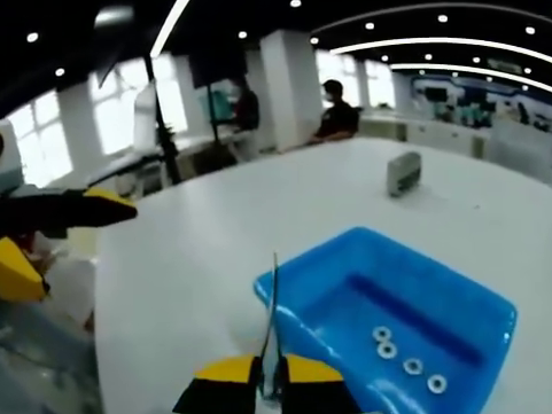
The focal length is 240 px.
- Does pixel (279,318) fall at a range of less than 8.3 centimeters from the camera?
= no
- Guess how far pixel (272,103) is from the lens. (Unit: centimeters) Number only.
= 387.5
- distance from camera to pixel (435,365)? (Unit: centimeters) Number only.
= 12.1
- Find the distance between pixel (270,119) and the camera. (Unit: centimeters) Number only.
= 425.9
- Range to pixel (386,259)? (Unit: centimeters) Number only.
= 19.6
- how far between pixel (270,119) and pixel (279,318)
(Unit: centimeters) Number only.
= 443.9
